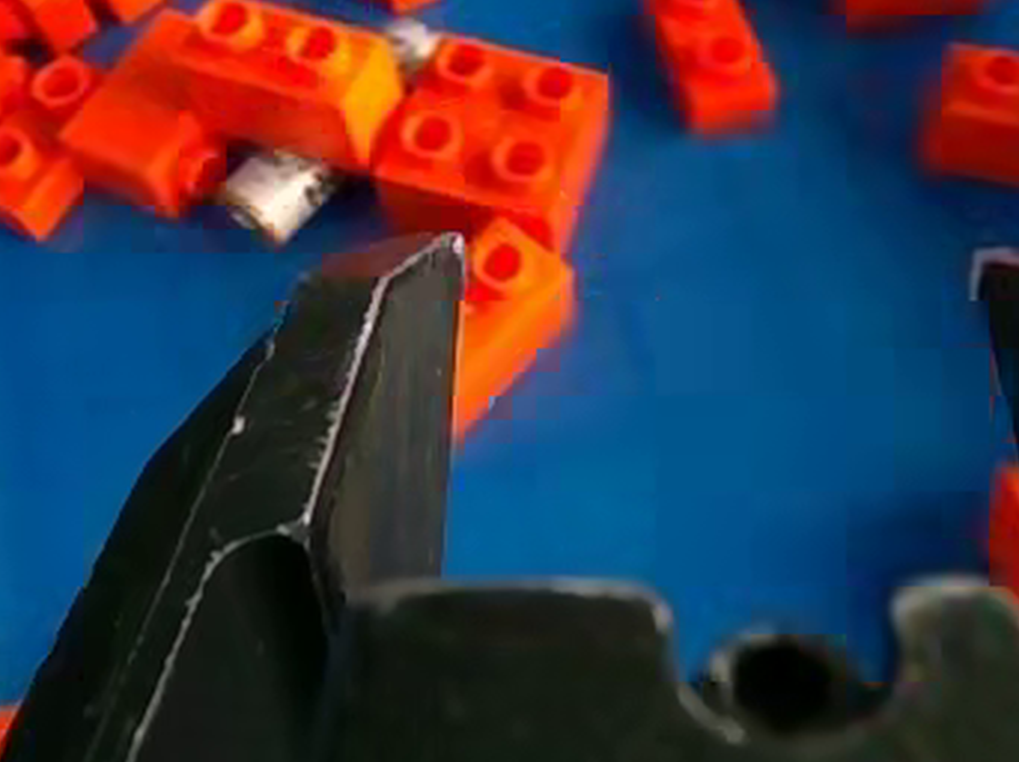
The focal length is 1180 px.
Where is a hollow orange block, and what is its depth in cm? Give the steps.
Location: (719, 72)
Endpoints: (669, 64), (753, 34)
Span in pixels = √((753 − 669)² + (64 − 34)²) = 89 px
Actual span ≈ 1.6 cm
Depth = focal length × actual span ÷ span in pixels = 1180 × 1.6 ÷ 89 = 21.2 cm
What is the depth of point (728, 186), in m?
0.21
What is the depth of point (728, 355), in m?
0.19
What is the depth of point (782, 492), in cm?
18.1
